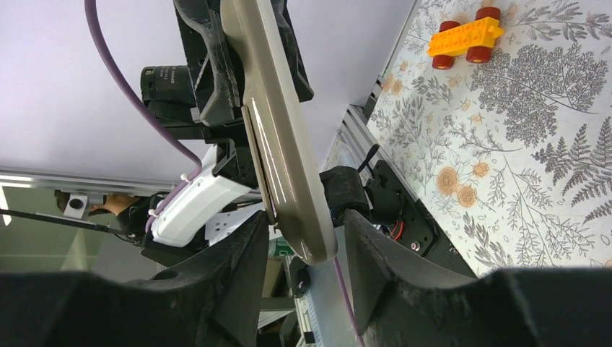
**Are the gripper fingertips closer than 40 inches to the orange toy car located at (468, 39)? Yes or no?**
Yes

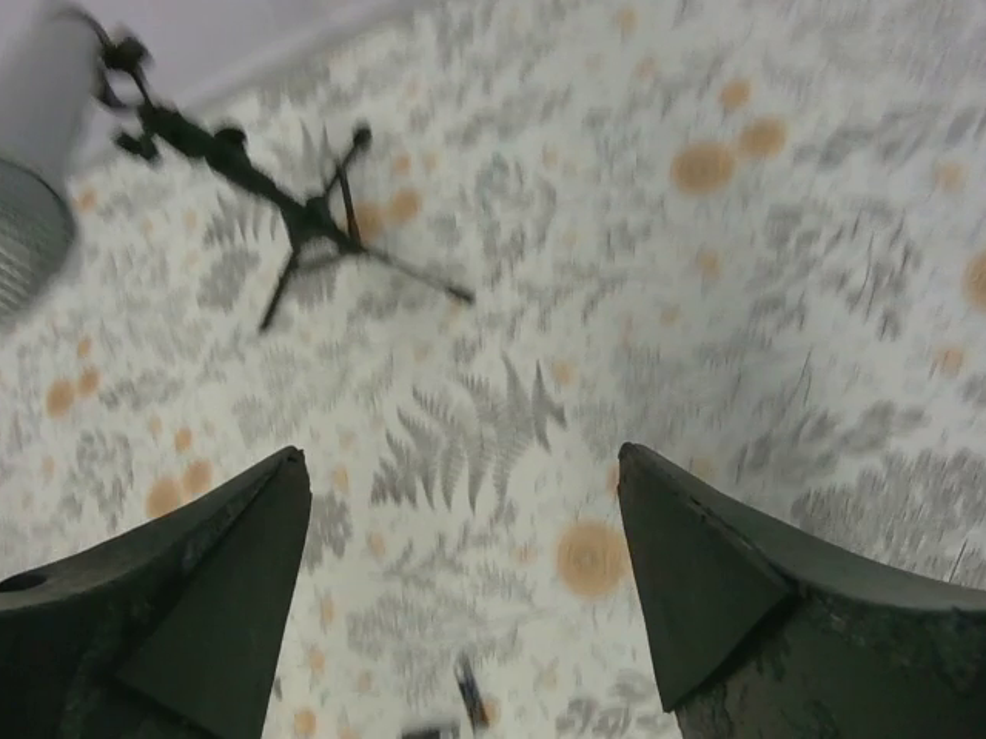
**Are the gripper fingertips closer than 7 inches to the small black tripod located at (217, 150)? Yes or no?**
No

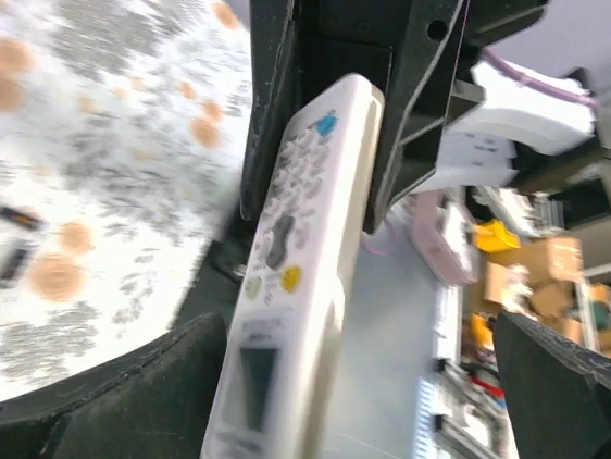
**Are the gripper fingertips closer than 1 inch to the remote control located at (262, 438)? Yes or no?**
No

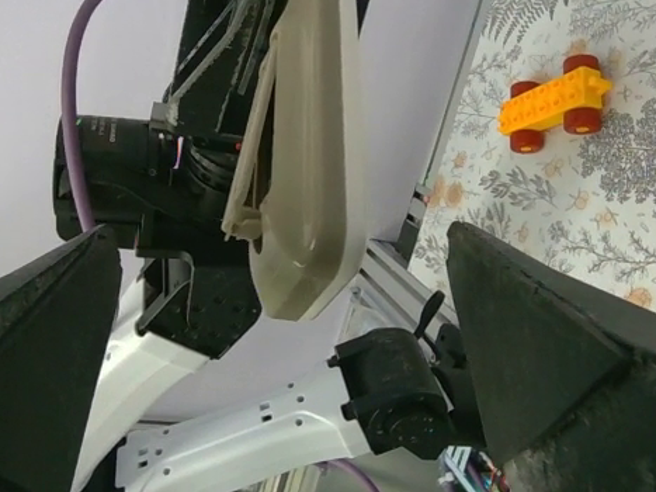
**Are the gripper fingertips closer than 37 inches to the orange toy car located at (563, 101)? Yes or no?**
Yes

